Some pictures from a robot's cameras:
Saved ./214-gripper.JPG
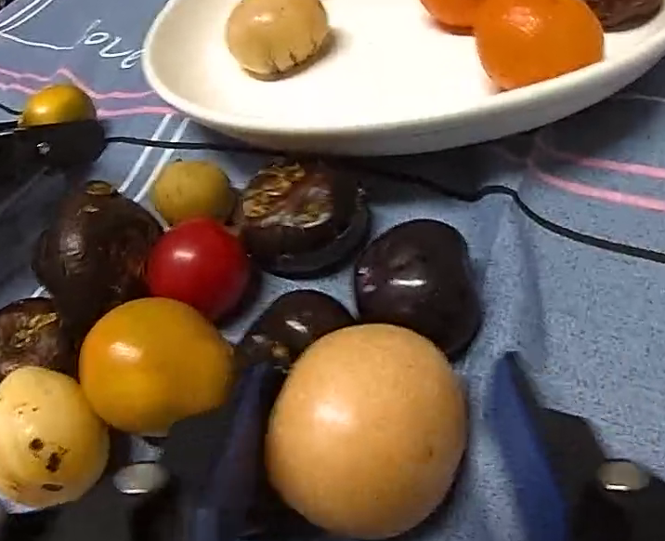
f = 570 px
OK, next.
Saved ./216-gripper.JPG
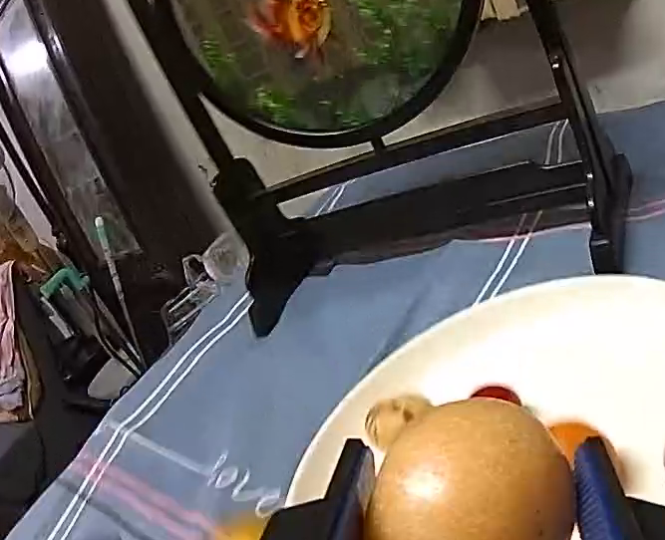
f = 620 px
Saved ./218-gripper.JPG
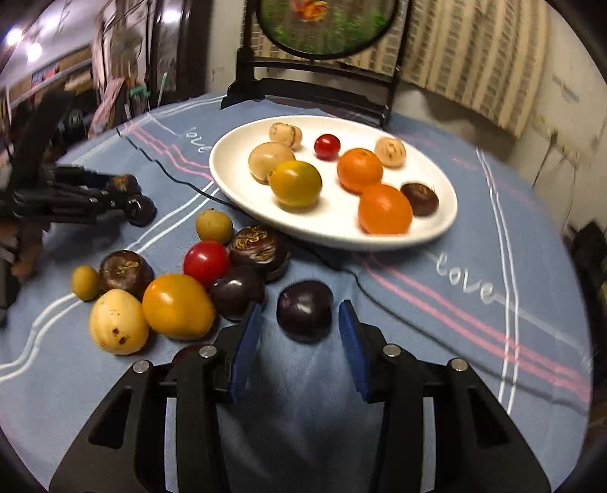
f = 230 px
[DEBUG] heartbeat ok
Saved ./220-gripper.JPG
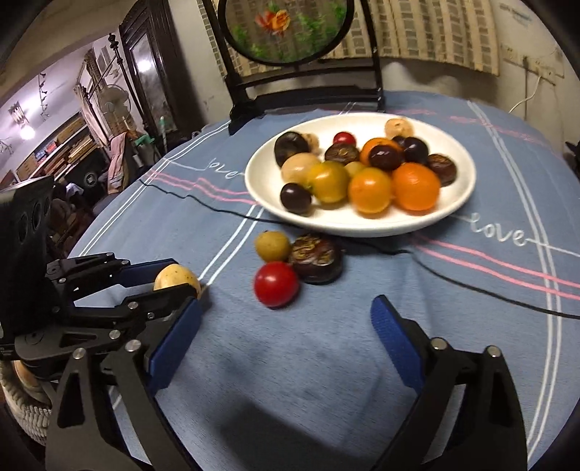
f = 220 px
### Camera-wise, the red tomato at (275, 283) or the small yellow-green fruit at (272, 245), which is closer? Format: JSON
{"estimate": "red tomato"}

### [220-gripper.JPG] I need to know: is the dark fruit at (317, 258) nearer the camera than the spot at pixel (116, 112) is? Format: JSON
{"estimate": true}

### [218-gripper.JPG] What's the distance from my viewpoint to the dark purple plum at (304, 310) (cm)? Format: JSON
{"estimate_cm": 11.7}

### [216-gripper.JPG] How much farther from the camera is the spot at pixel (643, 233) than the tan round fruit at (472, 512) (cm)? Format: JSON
{"estimate_cm": 29.7}

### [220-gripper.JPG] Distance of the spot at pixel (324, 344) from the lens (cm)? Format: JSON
{"estimate_cm": 12.8}

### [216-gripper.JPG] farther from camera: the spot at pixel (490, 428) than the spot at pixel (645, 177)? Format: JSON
{"estimate": false}

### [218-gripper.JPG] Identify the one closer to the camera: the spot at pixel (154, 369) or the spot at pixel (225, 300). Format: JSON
{"estimate": "spot at pixel (154, 369)"}

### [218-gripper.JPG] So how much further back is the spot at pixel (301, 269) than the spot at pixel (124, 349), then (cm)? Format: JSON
{"estimate_cm": 7.1}

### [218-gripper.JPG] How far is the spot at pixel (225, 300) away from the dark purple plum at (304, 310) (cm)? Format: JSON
{"estimate_cm": 4.3}

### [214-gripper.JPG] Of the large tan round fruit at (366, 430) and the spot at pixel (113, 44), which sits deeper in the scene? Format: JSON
{"estimate": "spot at pixel (113, 44)"}

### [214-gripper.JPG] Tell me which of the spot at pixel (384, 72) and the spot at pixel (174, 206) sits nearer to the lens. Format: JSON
{"estimate": "spot at pixel (174, 206)"}

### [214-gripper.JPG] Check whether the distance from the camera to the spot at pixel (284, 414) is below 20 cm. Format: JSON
{"estimate": true}

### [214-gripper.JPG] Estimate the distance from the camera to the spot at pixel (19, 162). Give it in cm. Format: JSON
{"estimate_cm": 19.6}

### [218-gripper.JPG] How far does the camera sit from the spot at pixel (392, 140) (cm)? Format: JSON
{"estimate_cm": 26.5}

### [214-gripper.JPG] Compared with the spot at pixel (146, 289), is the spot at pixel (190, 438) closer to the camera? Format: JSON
{"estimate": true}

